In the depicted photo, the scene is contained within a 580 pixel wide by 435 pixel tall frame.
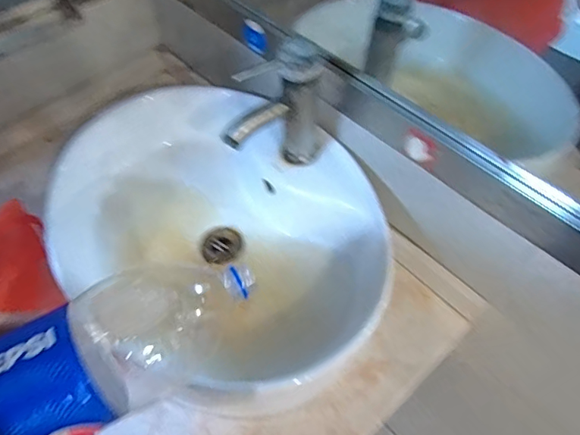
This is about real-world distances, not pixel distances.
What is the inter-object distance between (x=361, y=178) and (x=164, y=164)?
342 mm

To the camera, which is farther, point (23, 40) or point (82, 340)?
point (23, 40)

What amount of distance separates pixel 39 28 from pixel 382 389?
85.1cm

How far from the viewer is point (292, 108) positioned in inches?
23.28

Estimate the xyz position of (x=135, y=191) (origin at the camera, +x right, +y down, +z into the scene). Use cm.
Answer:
(-25.2, -4.3, 75.2)

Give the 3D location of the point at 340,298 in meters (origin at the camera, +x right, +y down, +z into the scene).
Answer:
(0.065, 0.104, 0.606)

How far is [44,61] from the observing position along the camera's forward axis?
0.81 meters

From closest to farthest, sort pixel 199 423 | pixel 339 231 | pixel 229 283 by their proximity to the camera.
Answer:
pixel 229 283
pixel 199 423
pixel 339 231

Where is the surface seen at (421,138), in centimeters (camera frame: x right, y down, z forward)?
(16.2, -9.7, 58.5)

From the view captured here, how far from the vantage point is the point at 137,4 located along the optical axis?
2.840 feet

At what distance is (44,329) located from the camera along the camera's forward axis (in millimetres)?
322

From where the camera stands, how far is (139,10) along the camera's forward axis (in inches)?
34.41

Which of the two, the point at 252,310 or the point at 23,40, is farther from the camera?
the point at 23,40

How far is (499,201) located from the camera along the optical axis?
55.2 cm

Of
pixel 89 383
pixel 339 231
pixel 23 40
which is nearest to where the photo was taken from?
pixel 89 383

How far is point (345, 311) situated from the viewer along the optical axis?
1.872ft

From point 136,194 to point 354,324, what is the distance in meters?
0.42

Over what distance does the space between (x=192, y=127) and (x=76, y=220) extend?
242 mm

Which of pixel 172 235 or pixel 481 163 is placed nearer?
pixel 481 163

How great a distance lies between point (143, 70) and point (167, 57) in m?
0.06

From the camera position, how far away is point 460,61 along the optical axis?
3.055ft

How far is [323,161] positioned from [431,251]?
0.657ft

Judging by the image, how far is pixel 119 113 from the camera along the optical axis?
0.73 metres
